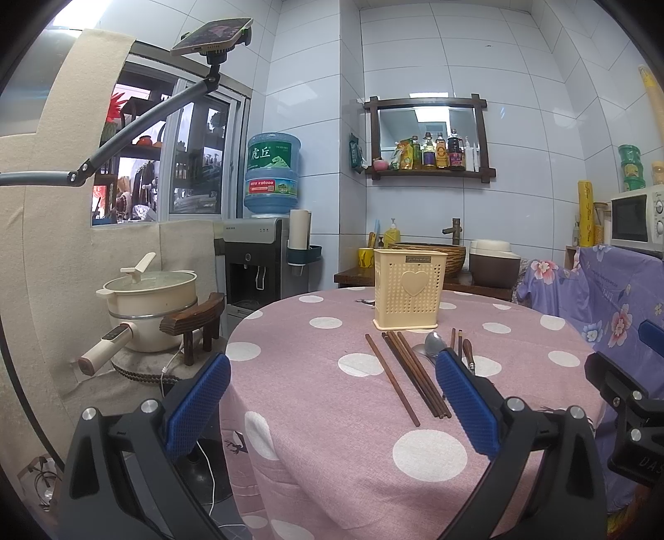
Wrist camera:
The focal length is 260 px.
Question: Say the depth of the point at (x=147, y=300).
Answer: I'd estimate 0.47 metres.

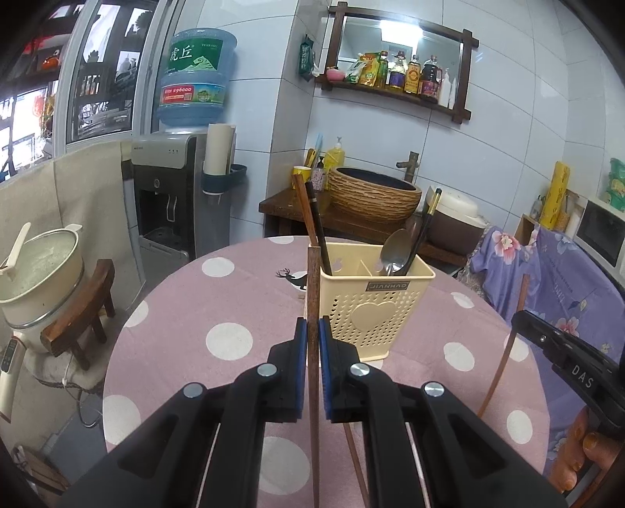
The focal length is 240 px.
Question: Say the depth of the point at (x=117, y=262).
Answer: I'd estimate 0.74 metres.

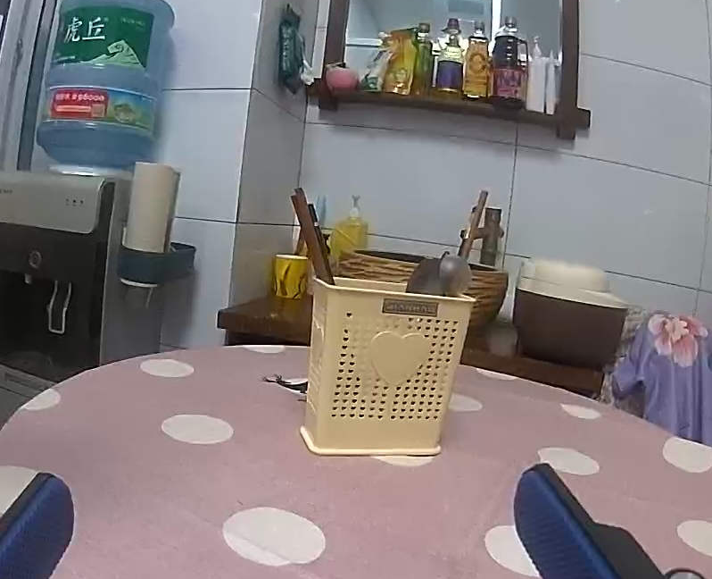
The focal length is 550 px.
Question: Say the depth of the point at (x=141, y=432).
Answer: I'd estimate 0.46 metres.

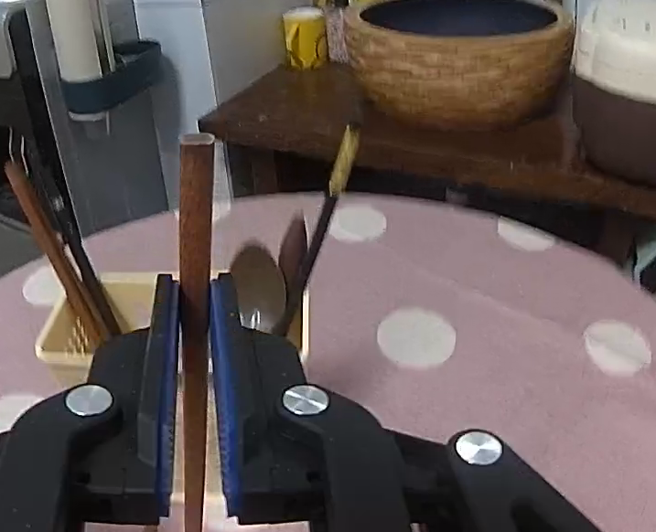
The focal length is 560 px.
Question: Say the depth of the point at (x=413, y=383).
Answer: I'd estimate 0.45 metres.

